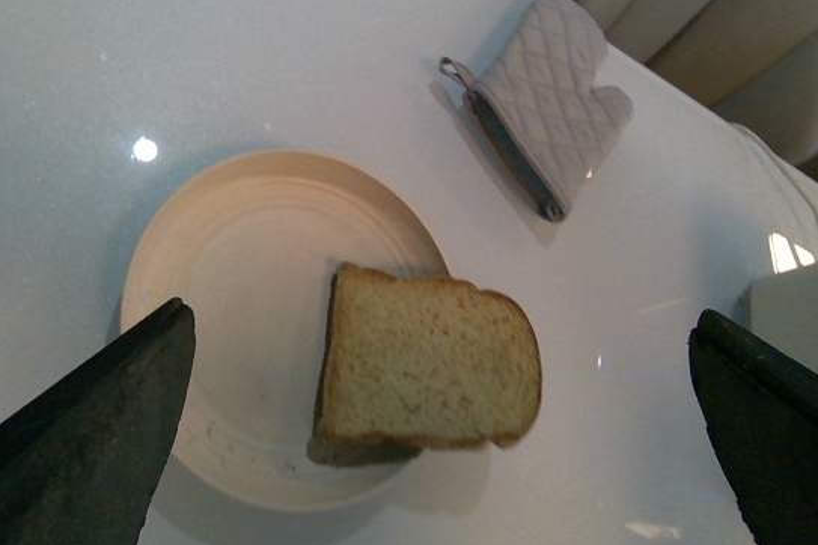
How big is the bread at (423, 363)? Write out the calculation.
Real size ≈ 13.6 cm
Opposite edges: (326, 351), (541, 378)
Apparent size = √((541 − 326)² + (378 − 351)²) = 217 px
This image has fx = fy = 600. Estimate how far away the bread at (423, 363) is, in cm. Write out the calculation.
Distance from the camera = focal length × real size ÷ apparent size = 600 × 13.6 ÷ 217 = 37.6 cm
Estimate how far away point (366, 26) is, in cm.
54.1
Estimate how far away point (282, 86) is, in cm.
46.8
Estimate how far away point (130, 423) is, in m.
0.080
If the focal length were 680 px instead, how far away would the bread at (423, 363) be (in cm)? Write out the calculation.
Distance from the camera = focal length × real size ÷ apparent size = 680 × 13.6 ÷ 217 = 42.6 cm
